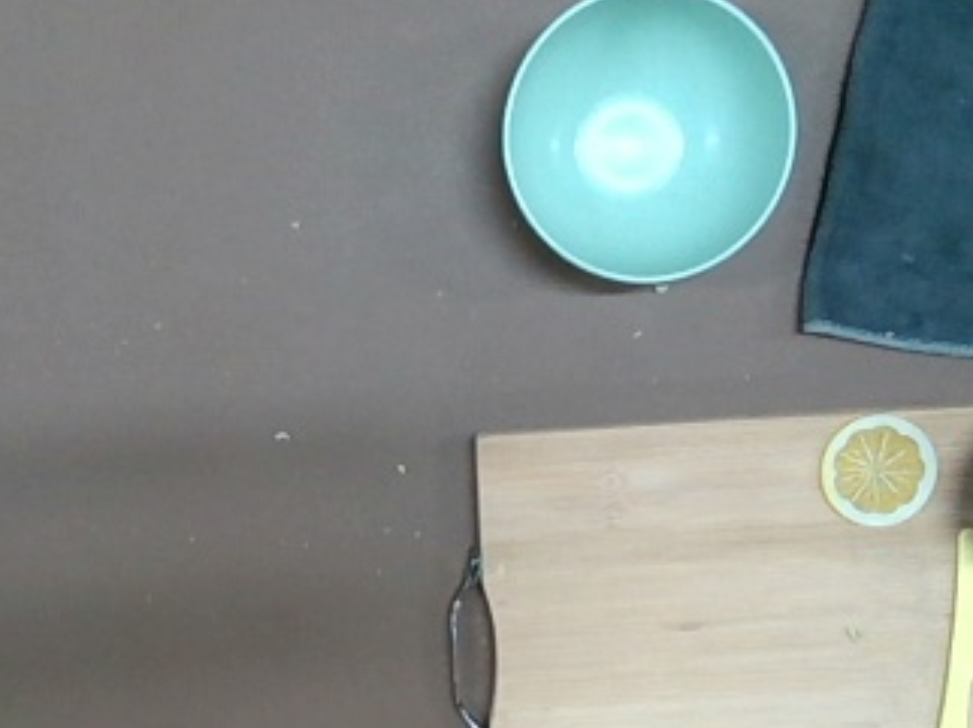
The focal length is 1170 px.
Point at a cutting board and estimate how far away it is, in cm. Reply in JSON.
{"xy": [720, 653], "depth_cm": 61.6}
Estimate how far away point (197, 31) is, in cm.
57.9
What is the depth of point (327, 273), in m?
0.597
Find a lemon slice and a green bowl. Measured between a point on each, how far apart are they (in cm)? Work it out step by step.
Lemon slice: at (880, 463), depth ≈ 59.5 cm
Green bowl: at (654, 110), depth ≈ 57.2 cm
Gap across the image ≈ 21.1 cm
Depth gap = 59.5 - 57.2 = 2.3 cm
Total distance = sqrt(gap across the image^2 + depth gap^2) = sqrt(21.1^2 + 2.3^2) = 21.2 cm
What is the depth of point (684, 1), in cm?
53.5
